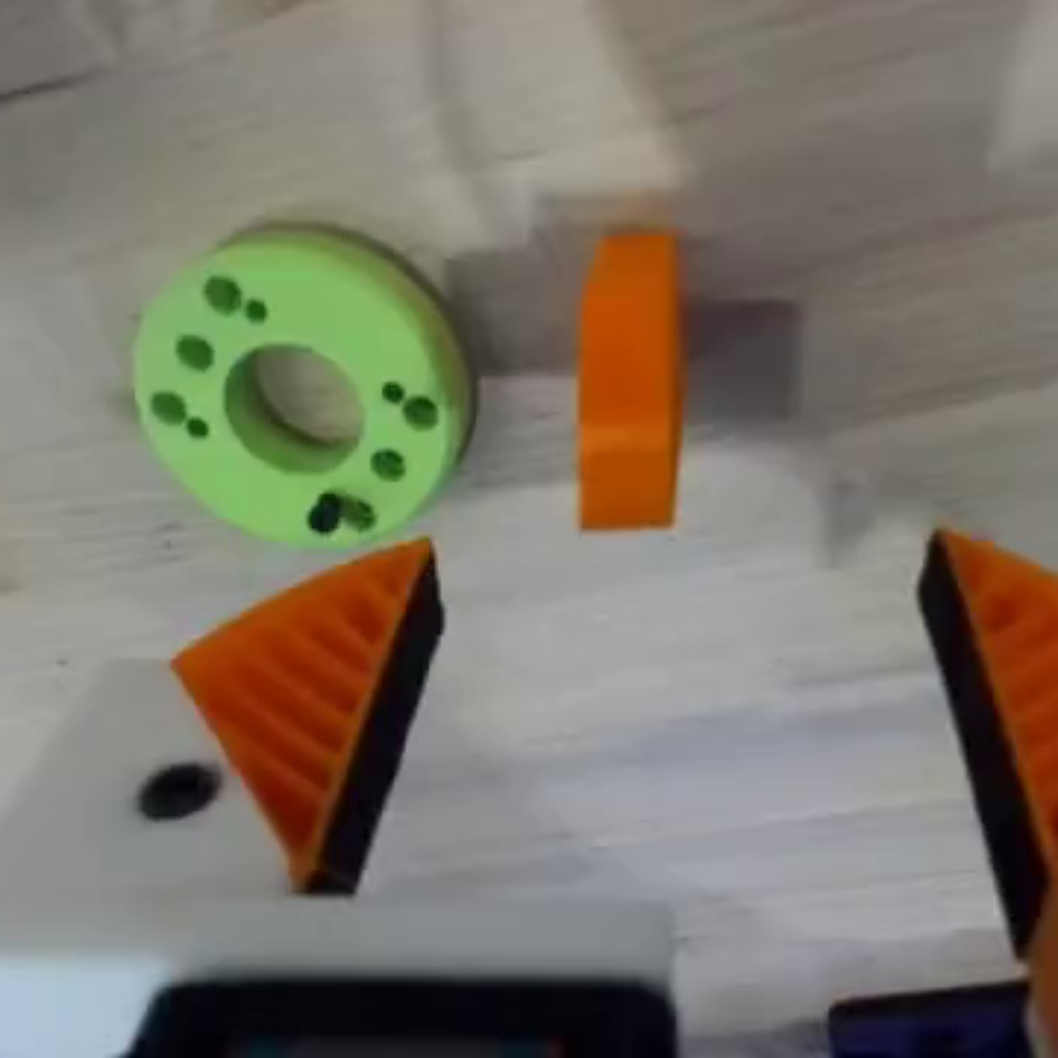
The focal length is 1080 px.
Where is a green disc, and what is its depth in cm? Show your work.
Position in the image: (298, 289)
Endpoints: (190, 270), (422, 503)
Apparent size = sqrt((422 - 190)^2 + (503 - 270)^2) = 329 px
True size: about 8.5 cm
Distance = focal length * true size / apparent size = 1080 * 8.5 / 329 = 27.9 cm
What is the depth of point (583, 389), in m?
0.230
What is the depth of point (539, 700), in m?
0.359
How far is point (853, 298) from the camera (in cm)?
28.8
